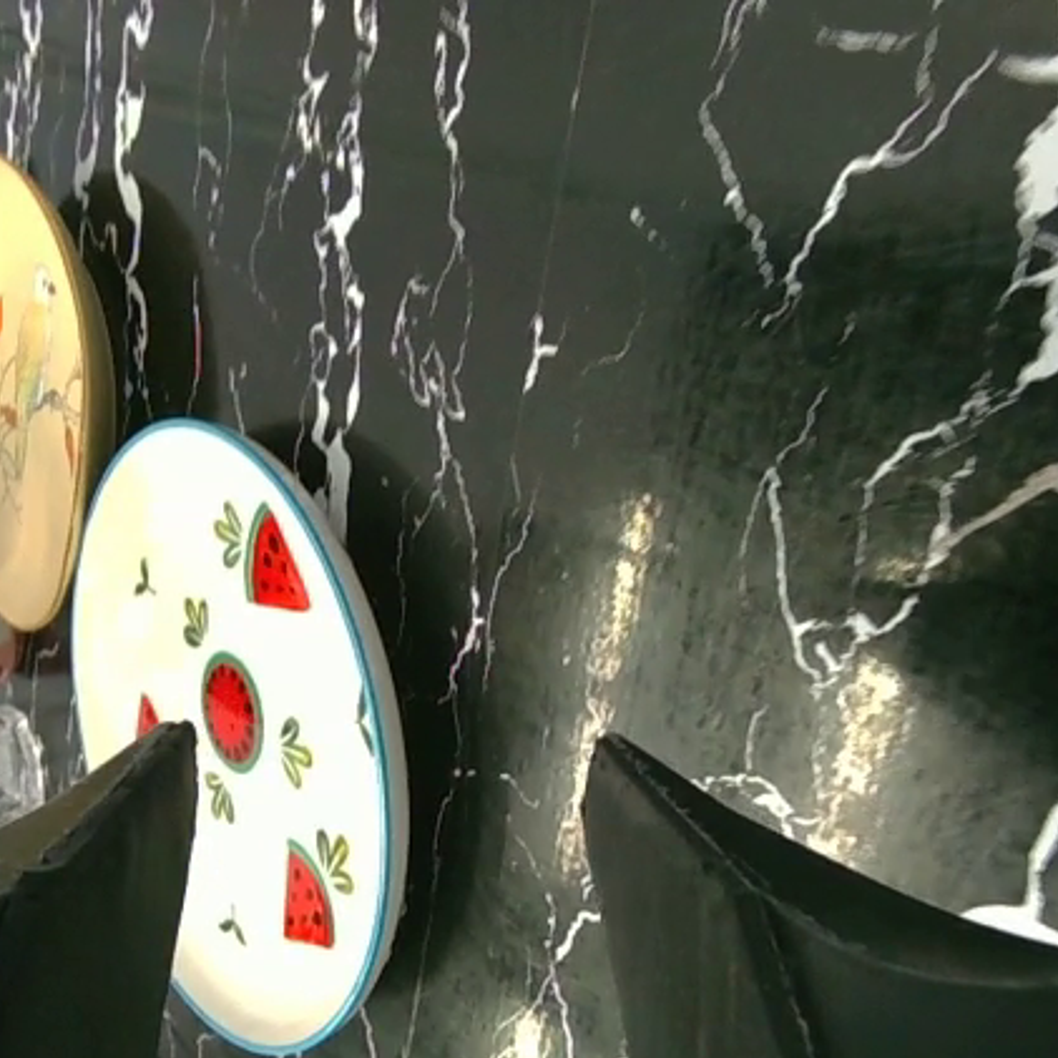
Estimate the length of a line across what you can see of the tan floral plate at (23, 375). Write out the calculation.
True size: about 18.5 cm
Edge pixels: (13, 167), (34, 629)
Size in pixels = sqrt((34 - 13)^2 + (629 - 167)^2) = 462 px
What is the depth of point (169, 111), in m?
0.333
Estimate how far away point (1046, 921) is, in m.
0.151
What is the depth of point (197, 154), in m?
0.321
